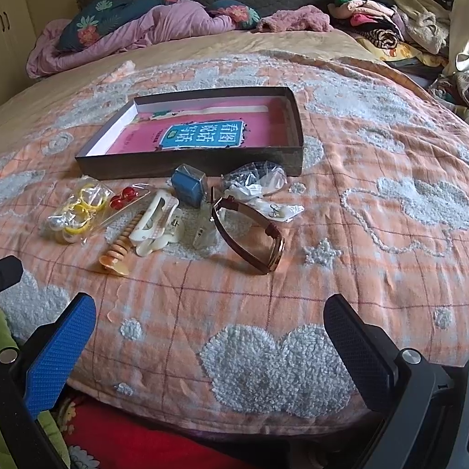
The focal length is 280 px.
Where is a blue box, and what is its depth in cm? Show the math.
Location: (189, 184)
Edges: (188, 165), (188, 206)
Apparent size = 206 − 165 = 41 px
Actual size ≈ 4.6 cm
Depth = focal length × actual size ÷ apparent size = 280 × 4.6 ÷ 41 = 31.4 cm
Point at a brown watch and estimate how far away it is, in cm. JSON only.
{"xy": [251, 238], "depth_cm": 27.5}
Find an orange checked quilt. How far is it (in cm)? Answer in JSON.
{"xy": [395, 238], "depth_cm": 23.6}
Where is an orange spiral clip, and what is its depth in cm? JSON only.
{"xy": [117, 254], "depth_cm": 26.7}
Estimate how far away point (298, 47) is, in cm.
89.9
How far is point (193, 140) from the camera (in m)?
0.40
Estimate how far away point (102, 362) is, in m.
0.23
